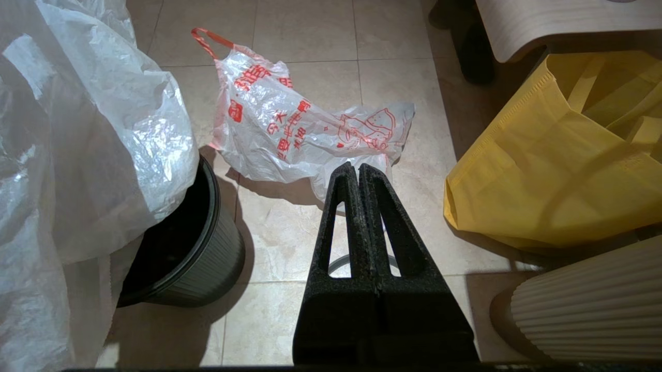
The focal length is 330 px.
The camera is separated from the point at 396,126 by 75 centimeters.
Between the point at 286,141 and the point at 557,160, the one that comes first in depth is the point at 557,160.
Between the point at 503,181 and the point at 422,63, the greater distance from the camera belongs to the point at 422,63.
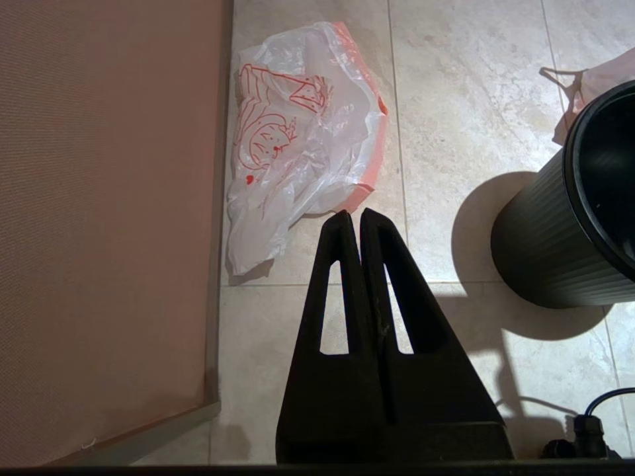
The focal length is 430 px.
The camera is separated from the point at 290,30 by 78 centimeters.
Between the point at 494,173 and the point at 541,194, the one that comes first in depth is the point at 541,194.
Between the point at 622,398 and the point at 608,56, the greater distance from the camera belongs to the point at 608,56.
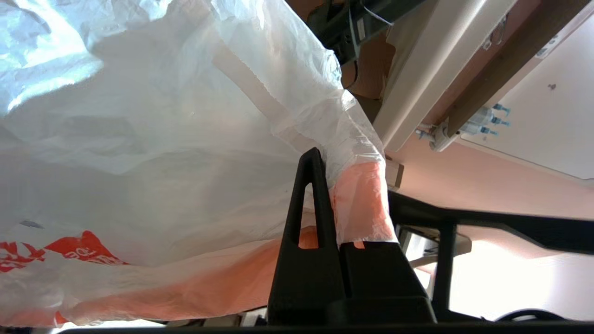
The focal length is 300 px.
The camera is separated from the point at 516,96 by 105 centimeters.
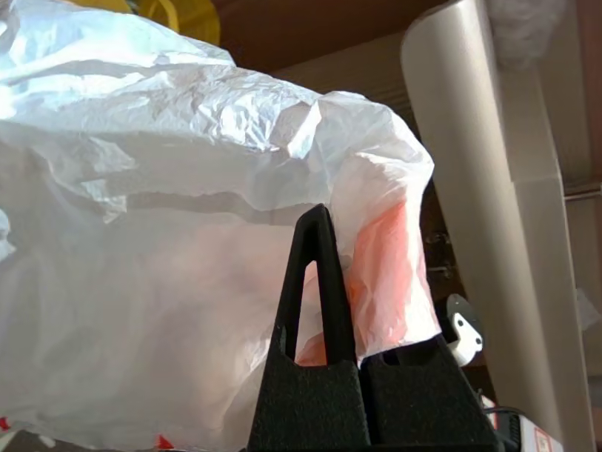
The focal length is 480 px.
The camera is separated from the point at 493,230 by 54 centimeters.
